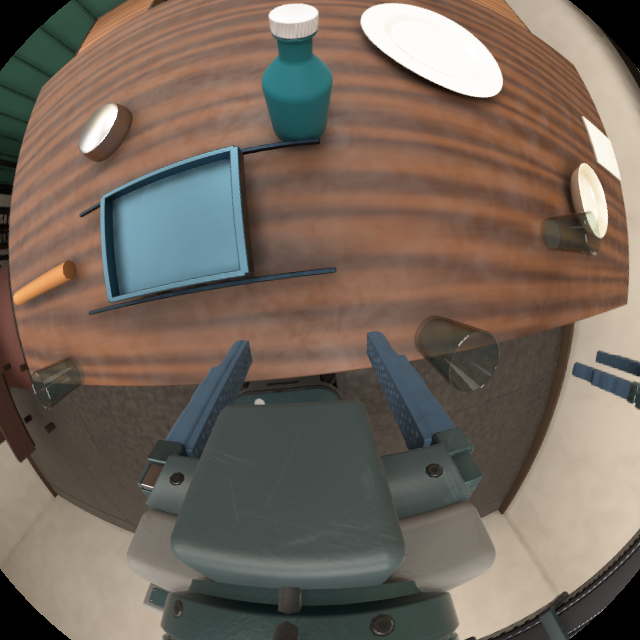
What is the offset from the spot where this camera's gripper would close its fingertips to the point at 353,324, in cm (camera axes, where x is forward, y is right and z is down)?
(11.7, 4.7, -1.4)

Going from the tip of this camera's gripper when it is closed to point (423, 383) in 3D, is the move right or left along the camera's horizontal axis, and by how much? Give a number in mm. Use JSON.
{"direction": "right", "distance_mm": 55}

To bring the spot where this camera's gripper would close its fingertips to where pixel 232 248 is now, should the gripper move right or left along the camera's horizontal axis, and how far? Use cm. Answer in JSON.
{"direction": "left", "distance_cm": 8.0}

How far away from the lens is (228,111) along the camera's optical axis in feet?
0.710

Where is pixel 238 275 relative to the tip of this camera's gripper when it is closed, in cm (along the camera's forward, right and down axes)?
(5.2, -6.9, -6.1)

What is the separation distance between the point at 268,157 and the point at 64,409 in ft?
8.215

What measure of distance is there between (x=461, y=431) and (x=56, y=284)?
1.684 ft

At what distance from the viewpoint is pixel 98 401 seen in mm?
1141

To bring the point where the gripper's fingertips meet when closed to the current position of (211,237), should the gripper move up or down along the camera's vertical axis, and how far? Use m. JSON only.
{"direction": "up", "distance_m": 0.104}

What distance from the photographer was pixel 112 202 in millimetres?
203

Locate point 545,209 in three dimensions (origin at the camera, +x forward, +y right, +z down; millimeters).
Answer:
(257, 382, -187)

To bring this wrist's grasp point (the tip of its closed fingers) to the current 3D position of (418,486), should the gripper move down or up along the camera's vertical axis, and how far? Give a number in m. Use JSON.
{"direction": "down", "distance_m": 0.021}

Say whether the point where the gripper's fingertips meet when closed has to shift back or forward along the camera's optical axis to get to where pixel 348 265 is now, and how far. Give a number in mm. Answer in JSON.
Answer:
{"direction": "forward", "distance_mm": 102}

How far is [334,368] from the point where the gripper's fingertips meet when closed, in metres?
0.137

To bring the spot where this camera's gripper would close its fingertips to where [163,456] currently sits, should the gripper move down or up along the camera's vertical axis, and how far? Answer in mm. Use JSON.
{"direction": "down", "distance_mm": 28}

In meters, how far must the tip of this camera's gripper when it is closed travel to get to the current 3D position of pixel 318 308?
0.116

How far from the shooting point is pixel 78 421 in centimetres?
118.2

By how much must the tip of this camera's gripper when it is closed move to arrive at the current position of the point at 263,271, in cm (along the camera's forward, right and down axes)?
(9.9, -5.5, -7.3)

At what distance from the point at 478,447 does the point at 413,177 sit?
1861mm

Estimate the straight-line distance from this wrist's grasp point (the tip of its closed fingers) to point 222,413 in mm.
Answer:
123
